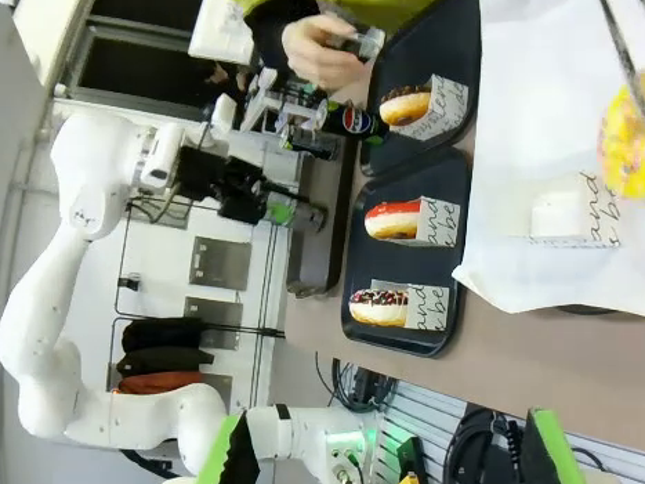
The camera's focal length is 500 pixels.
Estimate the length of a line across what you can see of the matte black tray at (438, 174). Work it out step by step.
True size ~ 25.7 cm
Opposite edges: (397, 349), (414, 165)
Apparent size = sqrt((414 - 397)**2 + (349 - 165)**2) = 185 px
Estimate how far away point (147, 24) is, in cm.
394.1
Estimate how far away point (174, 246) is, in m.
4.085
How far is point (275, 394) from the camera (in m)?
4.314
